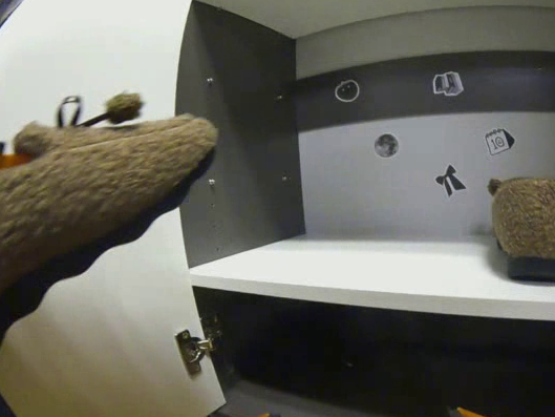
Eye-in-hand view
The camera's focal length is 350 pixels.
**Question:** Estimate depth: the cabinet shelf @ (x=421, y=278).
1: 0.244 m 2: 0.169 m
**Answer:** 1

**Question:** camera to the surface at (x=371, y=105) distance pls
1: 0.268 m 2: 0.144 m 3: 0.934 m 4: 0.500 m
**Answer:** 4

**Question:** Please determine how far apart the surface at (x=236, y=141) and the cabinet shelf @ (x=421, y=278) are.
1: 0.329 m 2: 0.231 m
**Answer:** 1

